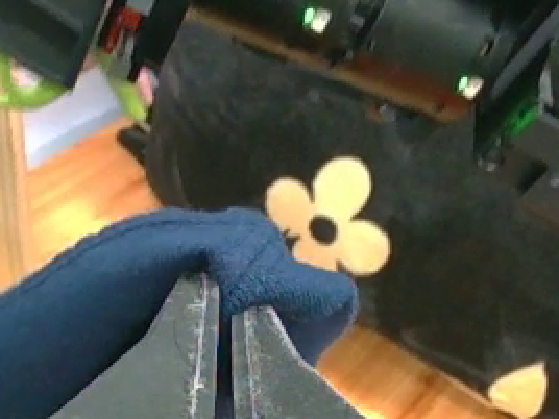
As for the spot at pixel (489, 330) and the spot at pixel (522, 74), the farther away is the spot at pixel (489, 330).
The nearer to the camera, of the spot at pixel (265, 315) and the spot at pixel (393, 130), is the spot at pixel (265, 315).
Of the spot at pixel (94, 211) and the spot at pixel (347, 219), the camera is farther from the spot at pixel (94, 211).
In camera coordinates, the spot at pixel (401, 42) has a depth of 10.1 inches.
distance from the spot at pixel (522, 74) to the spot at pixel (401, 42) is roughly 1.6 inches
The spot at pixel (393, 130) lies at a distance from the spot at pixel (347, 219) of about 3.0 inches.
